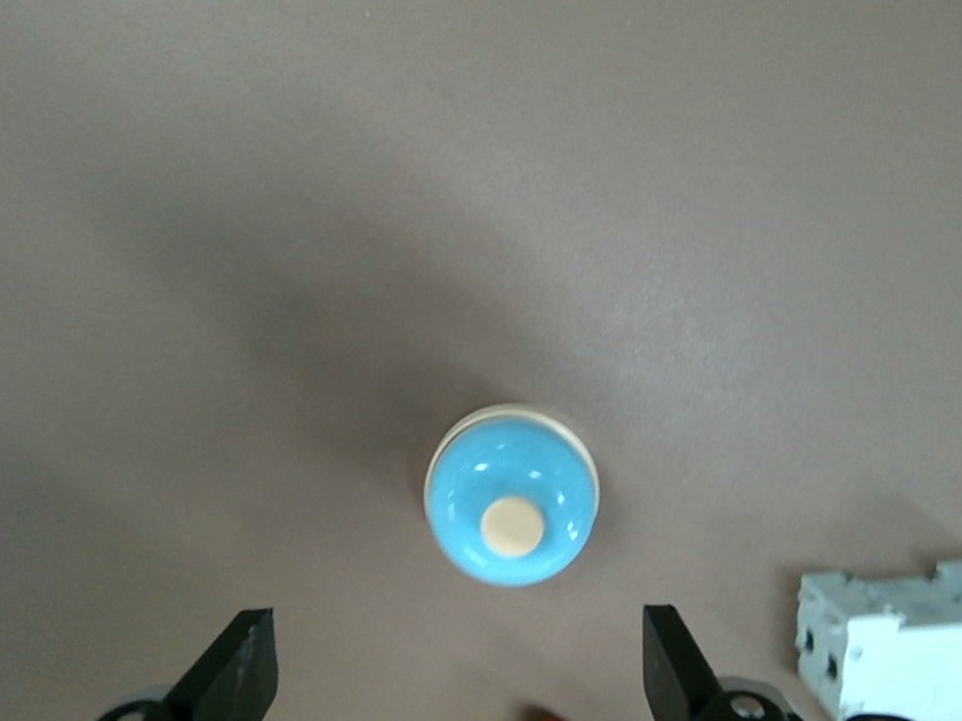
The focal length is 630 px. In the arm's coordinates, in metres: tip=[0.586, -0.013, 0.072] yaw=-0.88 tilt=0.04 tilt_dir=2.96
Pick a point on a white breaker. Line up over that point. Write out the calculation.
White breaker: pixel (914, 647)
Going straight down, the gripper lands at: (469, 556)
Gap right in the picture ≈ 0.147 m
Gap up in the picture ≈ -0.034 m
Picture right, in the arm's axes = (cos(yaw), sin(yaw)) = (cos(-0.88), sin(-0.88)) = (0.637, -0.771)
Picture up, in the arm's axes = (-sin(yaw), cos(yaw)) = (0.771, 0.637)
Move = gap right × picture right + gap up × picture up = 0.147 × (0.637, -0.771) + (-0.034) × (0.771, 0.637) = (0.067, -0.135) m
New position = tip + move = (0.586, -0.013) + (0.067, -0.135) = (0.653, -0.148) m
Distance to move = √(0.067² + (-0.135)²) = 0.151 m
Already lined up (within 0.02 m)? 0.151 ≥ 0.02, so no
